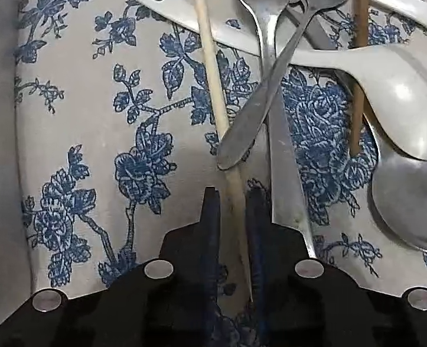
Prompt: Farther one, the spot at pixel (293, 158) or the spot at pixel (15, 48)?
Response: the spot at pixel (15, 48)

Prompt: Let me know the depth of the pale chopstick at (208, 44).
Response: 15.5 centimetres

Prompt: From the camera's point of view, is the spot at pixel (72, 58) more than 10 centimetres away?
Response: yes

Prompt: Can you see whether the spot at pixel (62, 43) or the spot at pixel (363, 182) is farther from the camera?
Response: the spot at pixel (62, 43)

